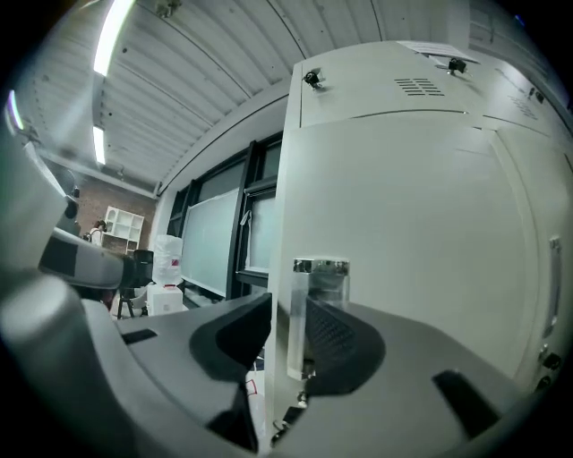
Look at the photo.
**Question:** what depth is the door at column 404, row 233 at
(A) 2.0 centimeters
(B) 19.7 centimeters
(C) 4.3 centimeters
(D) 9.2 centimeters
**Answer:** (D)

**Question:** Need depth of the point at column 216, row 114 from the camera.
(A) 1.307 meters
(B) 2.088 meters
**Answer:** (A)

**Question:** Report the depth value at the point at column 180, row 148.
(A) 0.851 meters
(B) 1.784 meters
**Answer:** (B)

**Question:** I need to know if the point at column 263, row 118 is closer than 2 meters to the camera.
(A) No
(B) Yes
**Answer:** (B)

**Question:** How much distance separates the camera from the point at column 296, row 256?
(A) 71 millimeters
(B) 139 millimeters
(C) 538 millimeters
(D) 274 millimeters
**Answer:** (B)

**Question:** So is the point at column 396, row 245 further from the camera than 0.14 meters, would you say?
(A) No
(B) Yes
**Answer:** (A)

